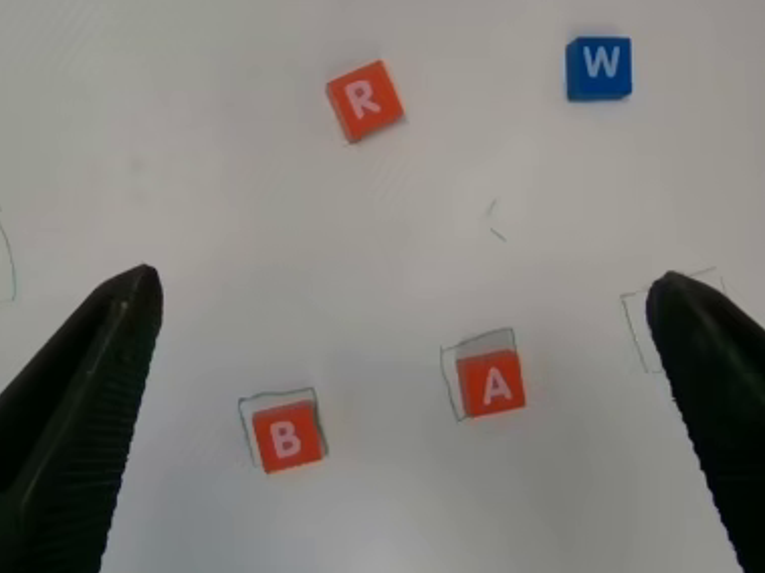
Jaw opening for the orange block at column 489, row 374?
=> 3.3 cm
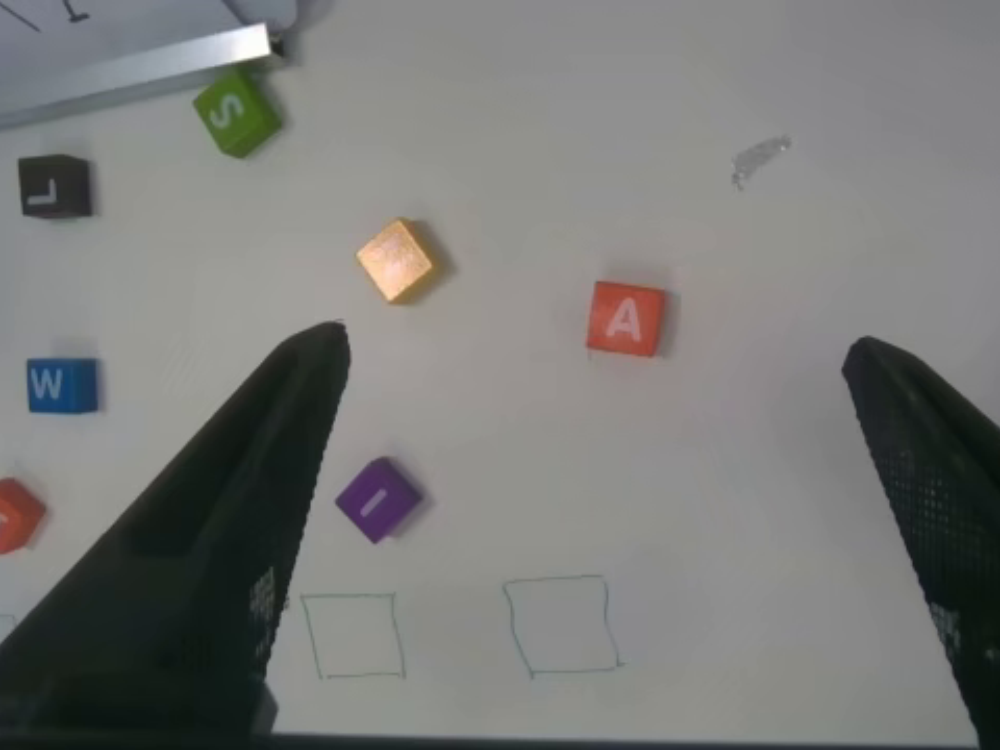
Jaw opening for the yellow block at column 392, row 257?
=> 2.8 cm
